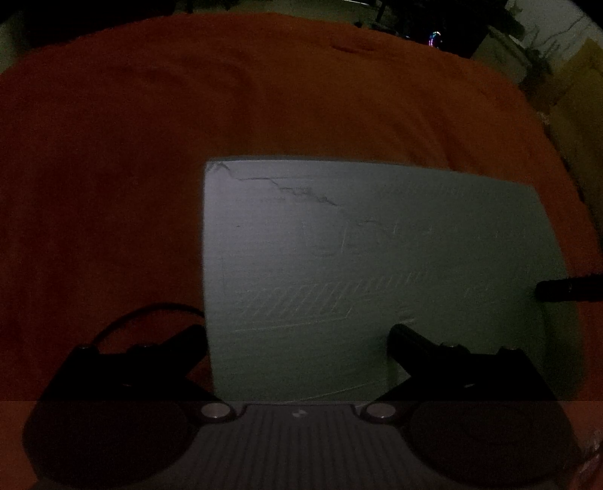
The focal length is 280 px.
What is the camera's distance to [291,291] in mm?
125

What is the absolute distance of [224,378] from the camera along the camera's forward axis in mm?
108

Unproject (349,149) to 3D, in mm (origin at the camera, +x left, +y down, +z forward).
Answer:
(-67, -156, 360)

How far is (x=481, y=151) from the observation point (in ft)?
1.425

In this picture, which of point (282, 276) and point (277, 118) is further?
point (277, 118)

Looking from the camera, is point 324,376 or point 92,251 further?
point 92,251

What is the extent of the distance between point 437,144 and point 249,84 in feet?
1.077

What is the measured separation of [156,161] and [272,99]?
0.656ft

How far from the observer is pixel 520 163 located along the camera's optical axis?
466 millimetres

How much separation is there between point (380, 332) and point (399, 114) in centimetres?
43.3

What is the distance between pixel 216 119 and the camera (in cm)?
35.0

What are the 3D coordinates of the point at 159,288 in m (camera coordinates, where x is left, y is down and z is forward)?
(0.140, 0.024, 0.258)

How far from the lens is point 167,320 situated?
9.75 inches

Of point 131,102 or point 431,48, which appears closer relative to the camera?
point 131,102

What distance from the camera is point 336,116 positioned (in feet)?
1.268

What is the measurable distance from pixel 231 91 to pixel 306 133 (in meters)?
0.153

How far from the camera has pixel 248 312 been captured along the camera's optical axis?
0.118 metres
